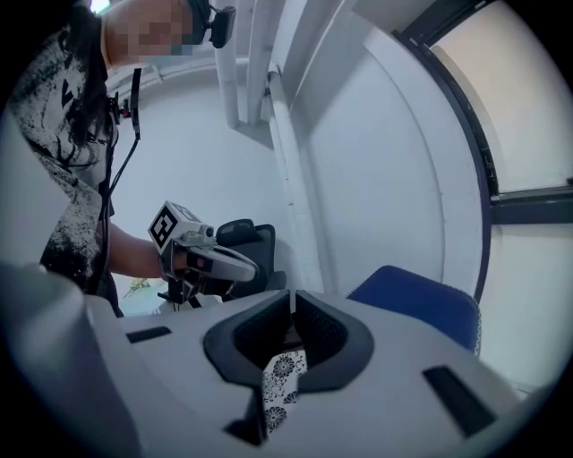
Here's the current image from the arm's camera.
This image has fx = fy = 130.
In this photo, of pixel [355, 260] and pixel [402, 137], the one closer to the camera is pixel [402, 137].
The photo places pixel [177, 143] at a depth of 38.3 inches.
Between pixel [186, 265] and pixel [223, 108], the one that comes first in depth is pixel [186, 265].
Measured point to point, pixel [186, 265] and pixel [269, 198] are 42.7 inches apart.
